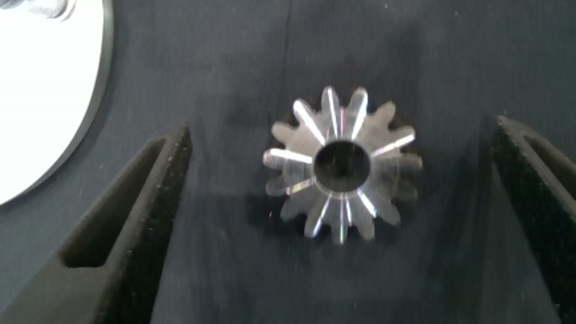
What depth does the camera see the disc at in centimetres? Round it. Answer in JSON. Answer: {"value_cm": 14}
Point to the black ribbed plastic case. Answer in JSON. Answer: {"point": null}
